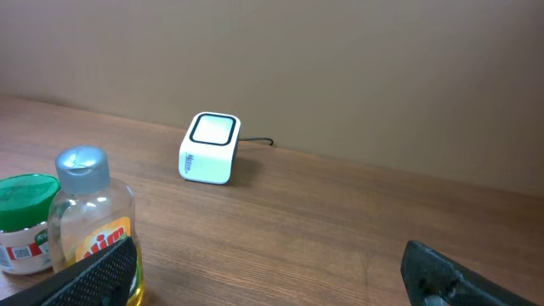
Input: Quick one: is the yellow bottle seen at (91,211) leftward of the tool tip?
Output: yes
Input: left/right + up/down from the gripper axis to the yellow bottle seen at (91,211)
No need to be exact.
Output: 13 centimeters to the left, 5 centimeters down.
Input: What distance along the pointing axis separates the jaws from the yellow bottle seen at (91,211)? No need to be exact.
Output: 9 centimeters.
